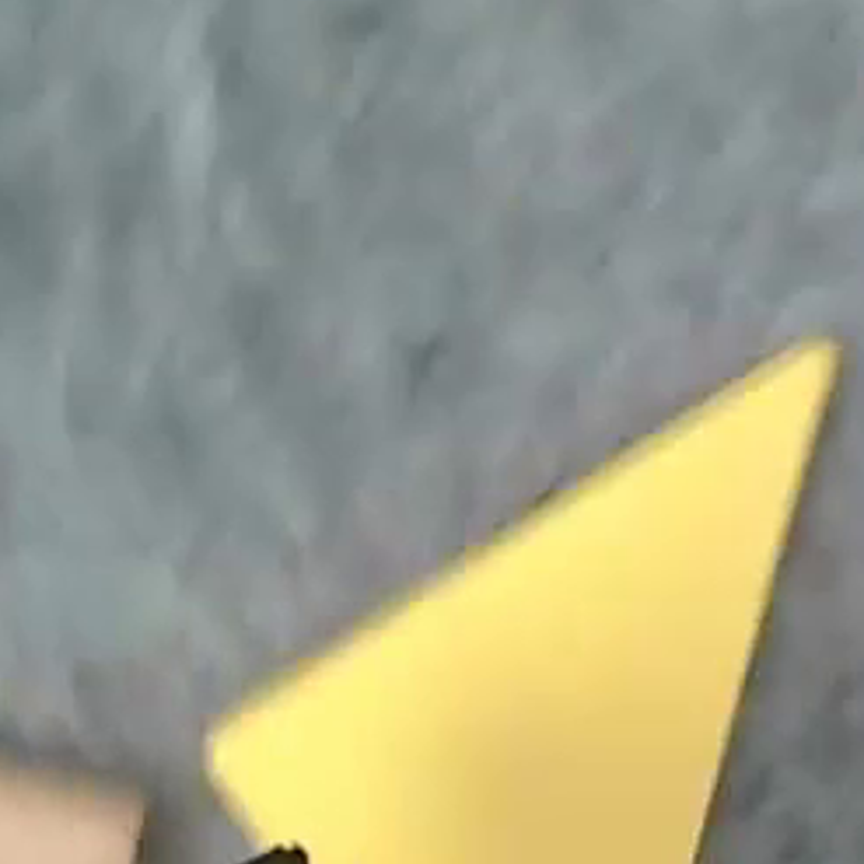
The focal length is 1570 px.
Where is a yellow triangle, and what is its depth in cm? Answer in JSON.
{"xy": [491, 764], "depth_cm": 15.7}
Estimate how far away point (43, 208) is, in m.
0.144
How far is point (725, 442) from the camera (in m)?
0.150
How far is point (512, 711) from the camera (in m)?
0.155
